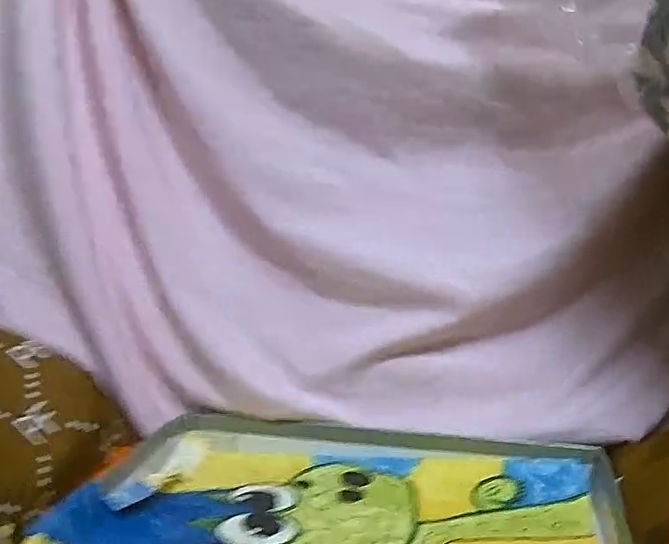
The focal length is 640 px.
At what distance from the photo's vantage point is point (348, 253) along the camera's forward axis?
545 millimetres

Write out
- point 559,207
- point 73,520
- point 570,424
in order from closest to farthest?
1. point 73,520
2. point 570,424
3. point 559,207

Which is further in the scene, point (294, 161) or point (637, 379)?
point (294, 161)

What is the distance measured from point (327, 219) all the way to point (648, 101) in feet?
0.910

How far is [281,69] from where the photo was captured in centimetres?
58.1

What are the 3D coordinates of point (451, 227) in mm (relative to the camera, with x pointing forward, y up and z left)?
(546, 39, -98)

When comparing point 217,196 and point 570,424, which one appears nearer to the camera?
point 570,424

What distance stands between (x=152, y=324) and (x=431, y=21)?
375mm

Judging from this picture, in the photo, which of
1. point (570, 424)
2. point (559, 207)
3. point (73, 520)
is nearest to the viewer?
point (73, 520)

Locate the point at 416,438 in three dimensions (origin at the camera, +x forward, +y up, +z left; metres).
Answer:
(0.501, -0.131, -0.064)

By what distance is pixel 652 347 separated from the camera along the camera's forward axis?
0.513 m

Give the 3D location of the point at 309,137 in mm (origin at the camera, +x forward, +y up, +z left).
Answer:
(579, 121, 24)

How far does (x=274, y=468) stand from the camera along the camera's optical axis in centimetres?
50.8

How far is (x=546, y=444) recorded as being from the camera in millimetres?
471

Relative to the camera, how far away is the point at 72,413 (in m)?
0.470

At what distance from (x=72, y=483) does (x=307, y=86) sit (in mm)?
388

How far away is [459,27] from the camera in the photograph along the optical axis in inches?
22.75

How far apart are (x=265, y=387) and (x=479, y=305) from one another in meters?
0.188

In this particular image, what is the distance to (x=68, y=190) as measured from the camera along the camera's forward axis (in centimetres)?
55.4

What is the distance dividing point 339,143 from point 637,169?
0.865 ft

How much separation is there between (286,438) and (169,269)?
0.179m

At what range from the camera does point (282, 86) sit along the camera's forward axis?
1.911ft
